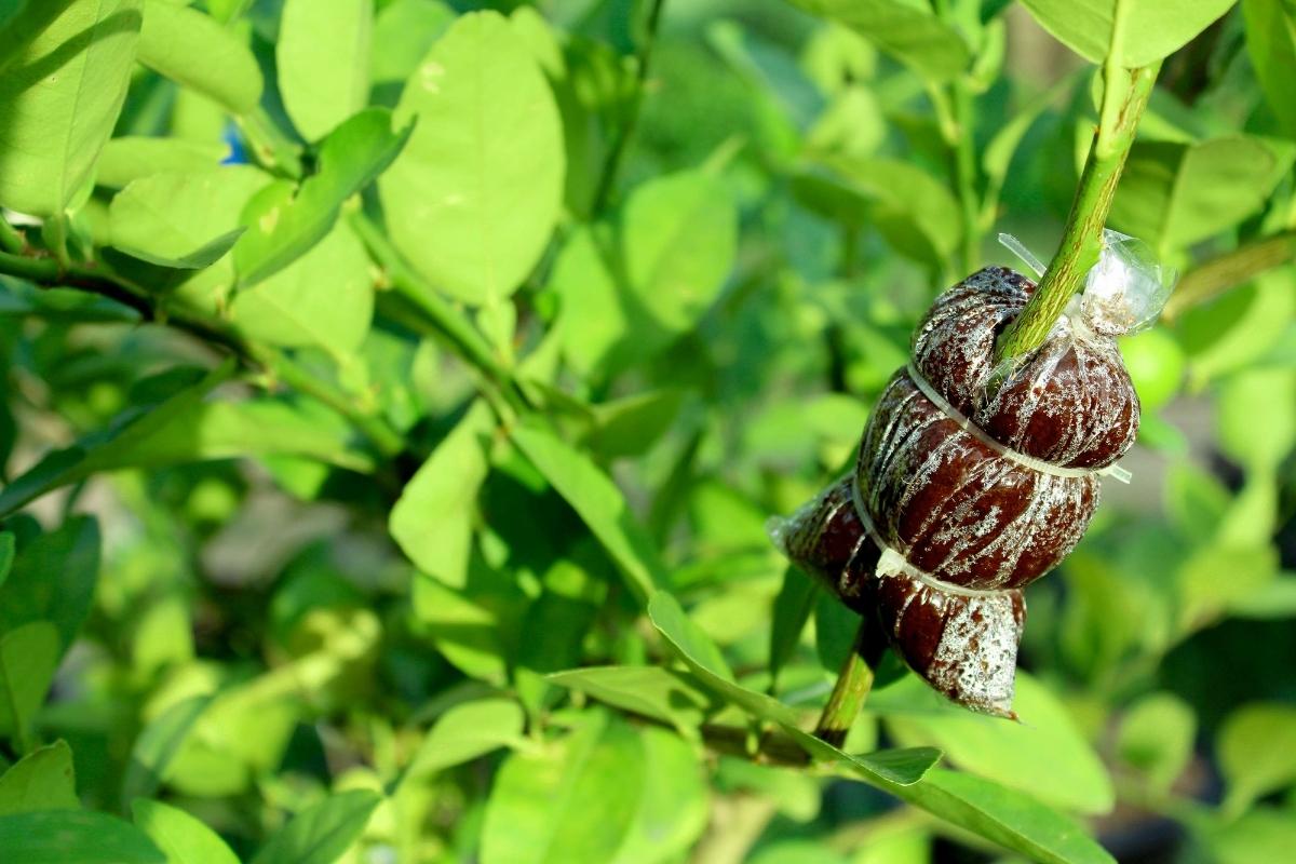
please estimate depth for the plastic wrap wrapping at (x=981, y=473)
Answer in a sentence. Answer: The picture puts the plastic wrap wrapping at (x=981, y=473) at a depth of 38 centimetres.
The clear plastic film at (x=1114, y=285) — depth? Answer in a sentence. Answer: The estimated depth of the clear plastic film at (x=1114, y=285) from the camera is 38 centimetres.
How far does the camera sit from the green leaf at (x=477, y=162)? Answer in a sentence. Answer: The green leaf at (x=477, y=162) has a depth from the camera of 48 centimetres.
